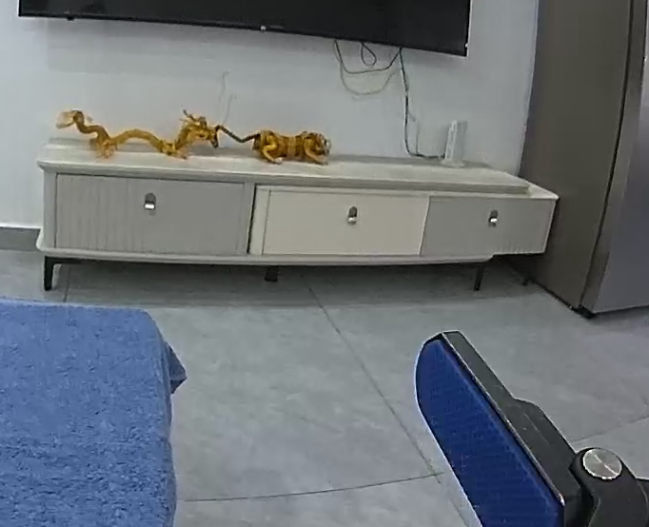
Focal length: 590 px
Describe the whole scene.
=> A room with a grey tiled floor has a long, low cabinet against a white wall, with golden dragon-like and tiger-like figures and a white upright device on top. A dark screen hangs above it, and a tall grey appliance stands to the right. In the foreground are a blue fabric-covered surface and part of a blue and black gripper.
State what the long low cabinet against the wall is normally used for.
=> It is normally used to store household items and to hold things beneath or around a TV.
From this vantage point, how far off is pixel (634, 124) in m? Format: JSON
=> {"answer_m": 1.78}
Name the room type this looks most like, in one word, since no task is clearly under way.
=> Livingroom
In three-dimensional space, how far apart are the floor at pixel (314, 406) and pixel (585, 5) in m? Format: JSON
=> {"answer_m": 1.70}
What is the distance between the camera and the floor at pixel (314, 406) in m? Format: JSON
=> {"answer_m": 1.37}
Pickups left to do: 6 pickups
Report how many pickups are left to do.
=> There are 6 pickups left to do.
